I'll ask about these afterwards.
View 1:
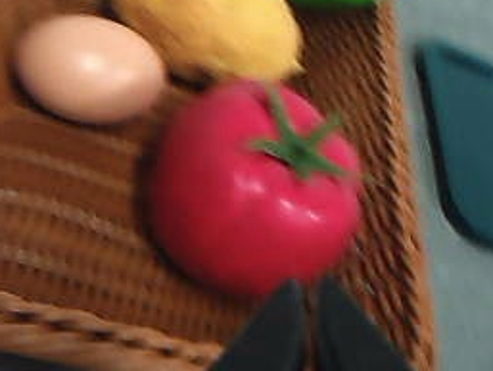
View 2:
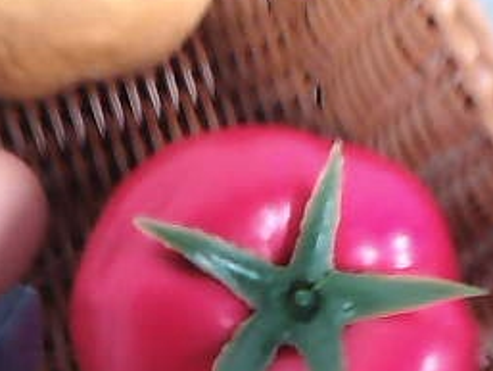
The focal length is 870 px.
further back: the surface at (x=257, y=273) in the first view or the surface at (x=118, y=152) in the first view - the surface at (x=118, y=152) in the first view
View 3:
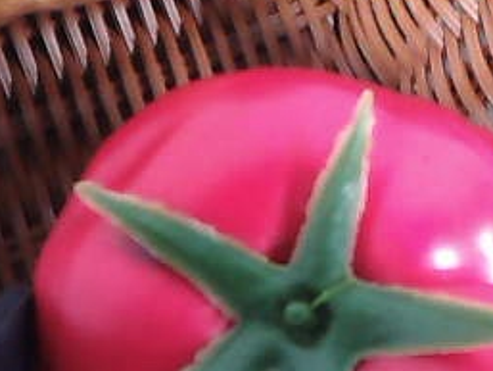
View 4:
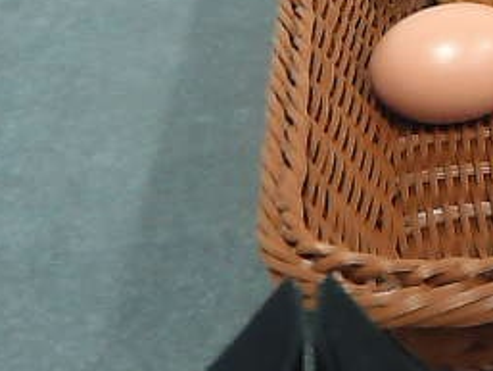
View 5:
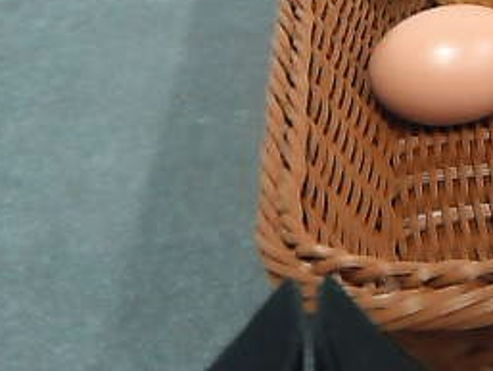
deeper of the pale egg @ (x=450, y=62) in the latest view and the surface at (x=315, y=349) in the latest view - the pale egg @ (x=450, y=62) in the latest view
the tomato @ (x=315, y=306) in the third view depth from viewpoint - 110 mm
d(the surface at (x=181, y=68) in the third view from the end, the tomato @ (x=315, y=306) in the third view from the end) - 89 mm
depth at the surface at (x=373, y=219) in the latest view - 270 mm
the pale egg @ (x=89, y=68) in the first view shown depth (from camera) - 339 mm
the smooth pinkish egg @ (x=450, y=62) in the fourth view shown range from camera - 294 mm
